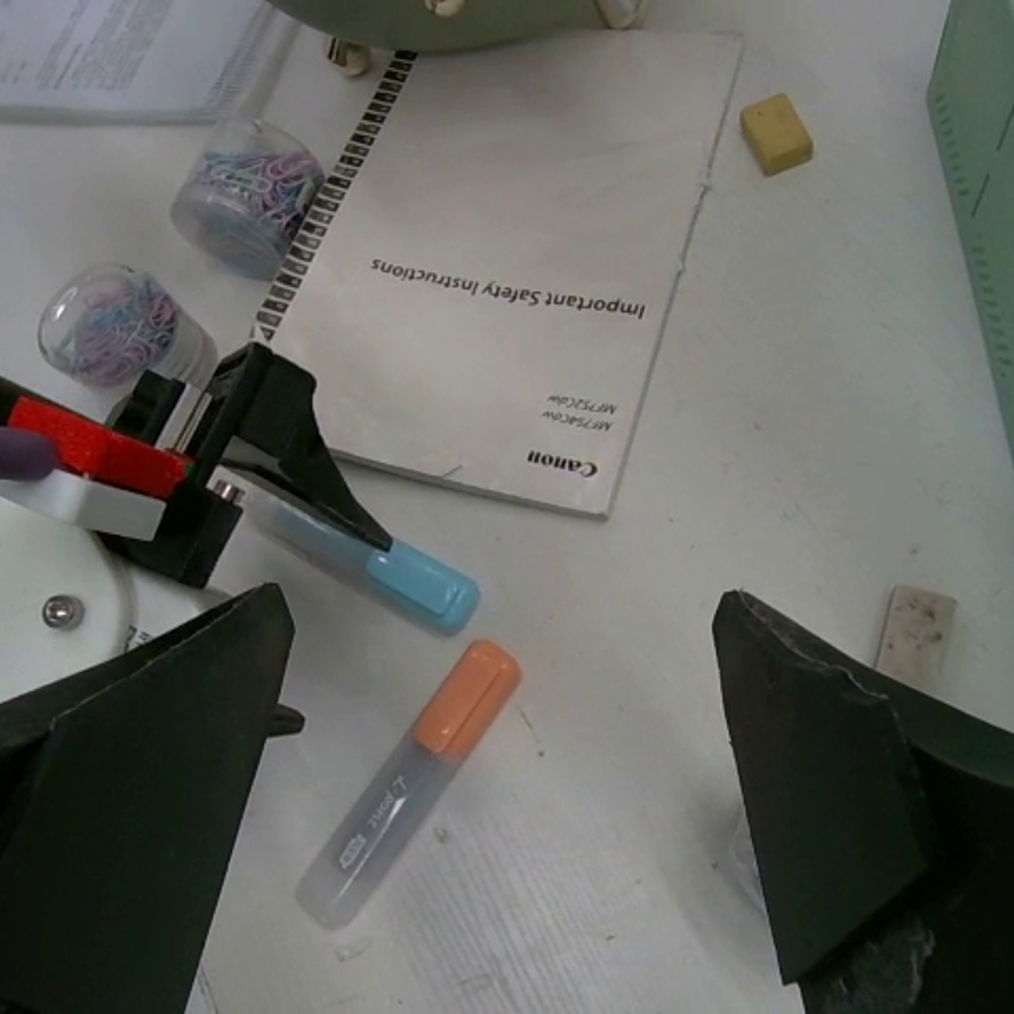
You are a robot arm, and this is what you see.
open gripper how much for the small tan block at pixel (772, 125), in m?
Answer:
0.024 metres
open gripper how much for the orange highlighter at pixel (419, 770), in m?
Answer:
0.022 metres
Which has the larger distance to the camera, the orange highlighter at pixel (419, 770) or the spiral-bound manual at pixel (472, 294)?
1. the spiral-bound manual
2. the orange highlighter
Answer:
1
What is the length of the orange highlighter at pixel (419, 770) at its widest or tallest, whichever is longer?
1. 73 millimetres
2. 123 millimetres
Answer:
2
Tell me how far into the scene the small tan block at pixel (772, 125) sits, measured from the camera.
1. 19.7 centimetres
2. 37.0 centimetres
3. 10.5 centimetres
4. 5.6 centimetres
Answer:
2
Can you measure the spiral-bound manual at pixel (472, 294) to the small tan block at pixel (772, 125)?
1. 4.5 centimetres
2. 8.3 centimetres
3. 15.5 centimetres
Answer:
3
